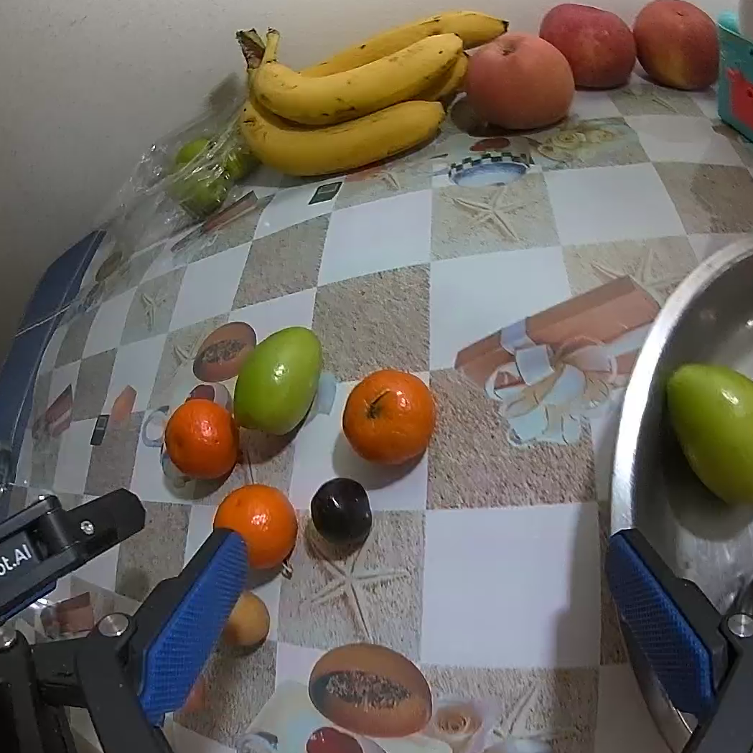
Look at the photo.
- Estimate how far from the lens the dark fruit at column 343, row 518 is.
A) 8.3 cm
B) 16.1 cm
C) 4.3 cm
- B
- Taking depth into account, what's the distance between the green fruit at column 730, row 428 and the dark fruit at column 343, row 518?
A) 24.3 cm
B) 13.9 cm
C) 73.6 cm
D) 42.3 cm
- B
- What's the minimum gripper opening that fits around the dark fruit at column 343, row 518?
- 2.3 cm.
- So how far away from us is the green fruit at column 730, row 428 in this picture?
A) 11.4 cm
B) 4.8 cm
C) 7.4 cm
- A
